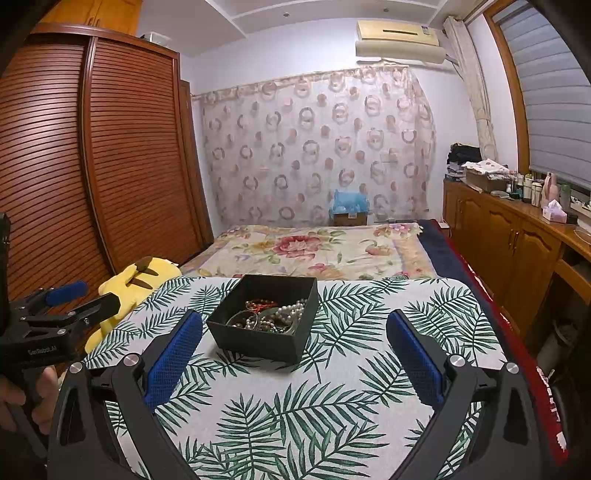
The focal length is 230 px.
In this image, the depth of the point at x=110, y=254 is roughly 0.7 m.
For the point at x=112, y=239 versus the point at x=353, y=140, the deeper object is the point at x=353, y=140.
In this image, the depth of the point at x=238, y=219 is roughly 2.4 m.
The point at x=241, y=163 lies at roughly 2.2 m from the camera.
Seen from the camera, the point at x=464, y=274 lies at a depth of 0.8 m.
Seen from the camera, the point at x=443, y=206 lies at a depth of 1.9 m.
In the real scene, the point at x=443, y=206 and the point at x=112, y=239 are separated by 2.6 m, point to point.
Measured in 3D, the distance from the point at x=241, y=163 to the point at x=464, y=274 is 2.1 m.
